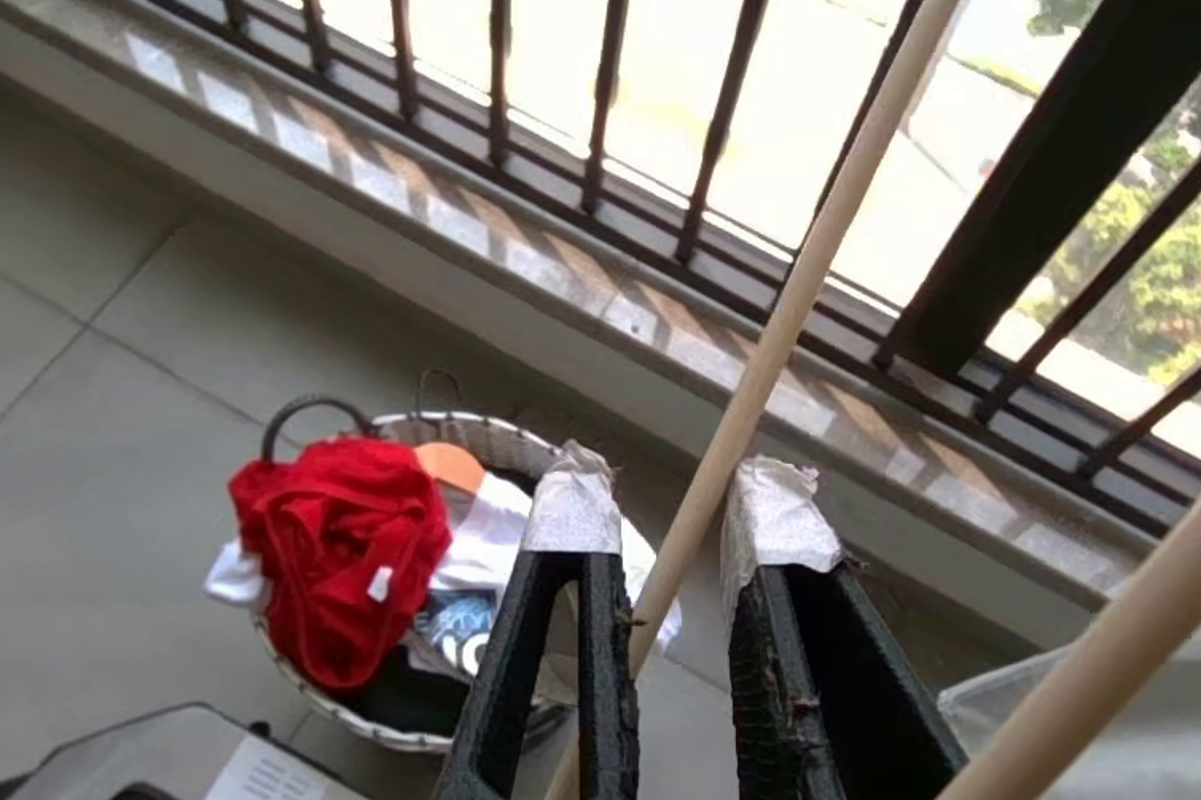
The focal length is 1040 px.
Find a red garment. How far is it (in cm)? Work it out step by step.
Position in the image: (343, 510)
Edges: (318, 444), (382, 658)
Apparent size = sqrt((382 - 318)**2 + (658 - 444)**2) = 223 px
Actual size ~ 21.1 cm
Depth = focal length * actual size / apparent size = 1040 * 21.1 / 223 = 98.4 cm
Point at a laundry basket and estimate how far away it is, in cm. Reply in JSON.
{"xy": [505, 447], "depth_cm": 110.3}
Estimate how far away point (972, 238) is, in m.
0.98
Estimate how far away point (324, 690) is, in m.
0.99
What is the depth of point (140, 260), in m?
1.51
